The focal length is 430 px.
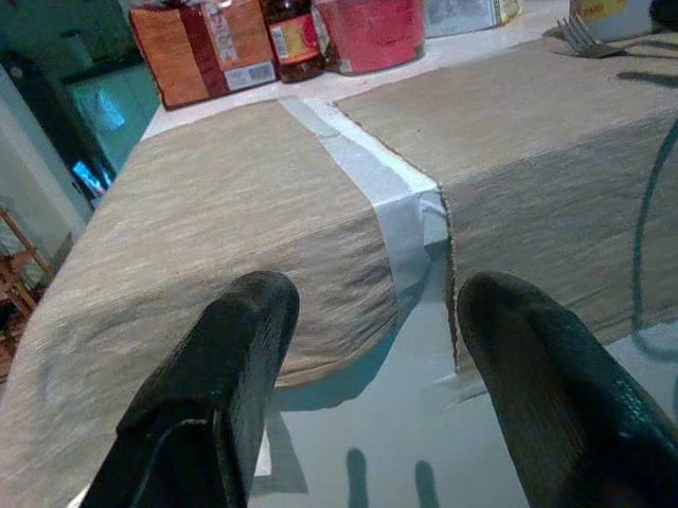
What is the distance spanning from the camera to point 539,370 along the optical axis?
7.0 centimetres

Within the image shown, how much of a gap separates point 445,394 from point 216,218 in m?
0.232

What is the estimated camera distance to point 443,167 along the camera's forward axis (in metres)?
0.240

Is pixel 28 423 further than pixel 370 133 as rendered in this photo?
No

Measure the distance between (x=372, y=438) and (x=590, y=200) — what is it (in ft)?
0.815

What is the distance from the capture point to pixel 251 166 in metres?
0.312

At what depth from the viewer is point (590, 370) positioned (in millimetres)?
63

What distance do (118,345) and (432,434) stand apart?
28.1 cm

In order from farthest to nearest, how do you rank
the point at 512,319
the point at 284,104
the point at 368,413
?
the point at 284,104 → the point at 368,413 → the point at 512,319

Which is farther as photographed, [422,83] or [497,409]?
[422,83]

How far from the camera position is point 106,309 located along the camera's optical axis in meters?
0.207

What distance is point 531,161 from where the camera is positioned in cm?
23.3

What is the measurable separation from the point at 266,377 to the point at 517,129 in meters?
0.238

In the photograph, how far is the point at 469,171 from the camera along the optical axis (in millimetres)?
231

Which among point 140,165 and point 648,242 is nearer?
point 648,242

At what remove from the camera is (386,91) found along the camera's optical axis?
15.80 inches

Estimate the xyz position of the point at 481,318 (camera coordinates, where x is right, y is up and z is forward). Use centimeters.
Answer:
(2.9, -1.3, 9.4)

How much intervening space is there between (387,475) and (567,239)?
0.272 metres

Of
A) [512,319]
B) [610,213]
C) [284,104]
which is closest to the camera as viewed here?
[512,319]

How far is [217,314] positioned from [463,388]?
0.322 meters

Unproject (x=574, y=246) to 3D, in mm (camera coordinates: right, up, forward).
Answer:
(148, 7, 279)

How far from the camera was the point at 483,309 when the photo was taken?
9.3cm

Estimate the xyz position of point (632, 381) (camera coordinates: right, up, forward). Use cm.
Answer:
(4.2, -1.8, 6.3)
